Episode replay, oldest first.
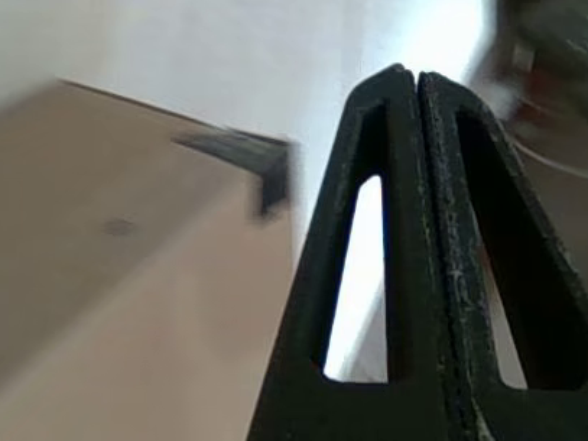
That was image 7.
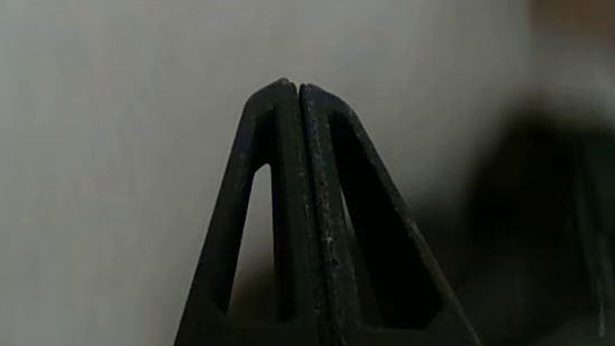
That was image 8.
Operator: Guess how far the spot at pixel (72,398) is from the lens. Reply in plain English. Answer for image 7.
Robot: I'd say 28.6 centimeters.
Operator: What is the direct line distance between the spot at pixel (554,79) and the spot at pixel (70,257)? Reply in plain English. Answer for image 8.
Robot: Around 43.0 centimeters.
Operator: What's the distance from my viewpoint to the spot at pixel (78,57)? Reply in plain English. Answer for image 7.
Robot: The depth is 43.7 centimeters.
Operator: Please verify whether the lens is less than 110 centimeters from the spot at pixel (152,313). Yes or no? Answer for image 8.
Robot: Yes.
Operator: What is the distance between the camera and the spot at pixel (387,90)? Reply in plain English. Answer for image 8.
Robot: The camera is 57.4 centimeters from the spot at pixel (387,90).
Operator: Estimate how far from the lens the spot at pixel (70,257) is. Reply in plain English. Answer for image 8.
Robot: Looks like 61.8 centimeters.
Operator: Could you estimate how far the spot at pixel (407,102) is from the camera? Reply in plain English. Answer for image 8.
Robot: 58.2 centimeters.
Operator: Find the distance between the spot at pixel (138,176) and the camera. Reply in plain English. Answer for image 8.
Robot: I'd say 58.4 centimeters.
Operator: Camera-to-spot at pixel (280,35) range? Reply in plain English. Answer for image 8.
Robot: Maybe 53.2 centimeters.
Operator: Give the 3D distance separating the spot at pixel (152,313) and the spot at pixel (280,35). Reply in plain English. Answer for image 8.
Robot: About 28.4 centimeters, straight-line.
